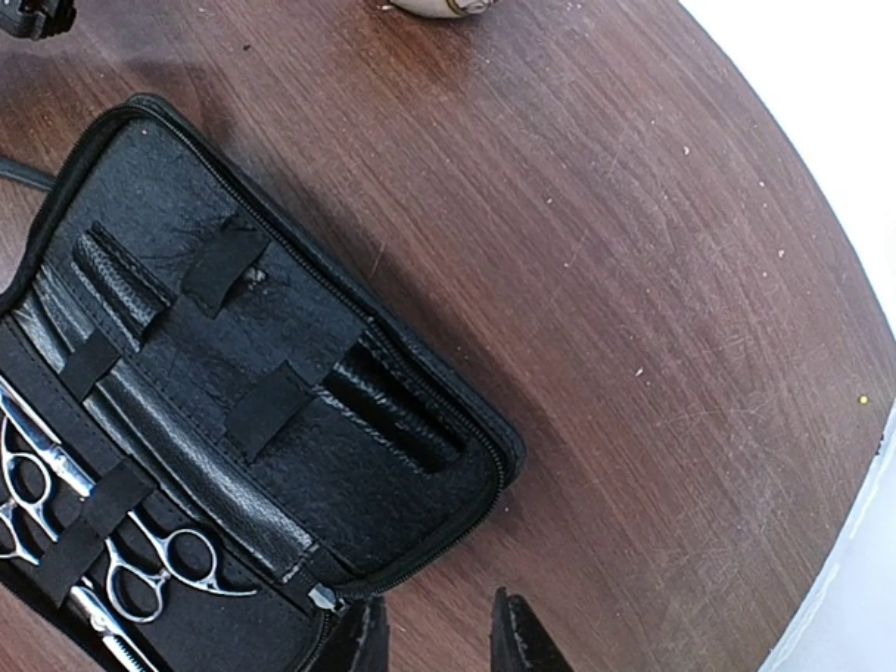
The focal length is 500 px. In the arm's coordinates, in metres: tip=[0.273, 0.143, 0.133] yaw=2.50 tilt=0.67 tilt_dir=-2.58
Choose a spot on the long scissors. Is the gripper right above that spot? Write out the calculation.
Long scissors: pixel (49, 457)
Going straight down, the gripper lands at: (369, 538)
Gap right in the image ≈ -0.141 m
Gap up in the image ≈ 0.025 m
Image right, in the arm's axes = (cos(yaw), sin(yaw)) = (cos(2.50), sin(2.50)) = (-0.801, 0.598)
Image up, in the arm's axes = (-sin(yaw), cos(yaw)) = (-0.598, -0.801)
Move = gap right × image right + gap up × image up = -0.141 × (-0.801, 0.598) + 0.025 × (-0.598, -0.801) = (0.098, -0.104) m
Target = tip + move = (0.273, 0.143) + (0.098, -0.104) = (0.371, 0.039) m
Length of the move = √(0.098² + (-0.104)²) = 0.143 m
Lined up (within 0.02 m)? 0.143 ≥ 0.02, so no
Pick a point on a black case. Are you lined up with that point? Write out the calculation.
Black case: pixel (183, 335)
Going straight down, the gripper lands at: (369, 538)
Gap right in the image ≈ -0.076 m
Gap up in the image ≈ 0.079 m
Image right, in the arm's axes = (cos(yaw), sin(yaw)) = (cos(2.50), sin(2.50)) = (-0.801, 0.598)
Image up, in the arm's axes = (-sin(yaw), cos(yaw)) = (-0.598, -0.801)
Move = gap right × image right + gap up × image up = -0.076 × (-0.801, 0.598) + 0.079 × (-0.598, -0.801) = (0.014, -0.109) m
Target = tip + move = (0.273, 0.143) + (0.014, -0.109) = (0.287, 0.034) m
Length of the move = √(0.014² + (-0.109)²) = 0.110 m
Lined up (within 0.02 m)? 0.110 ≥ 0.02, so no
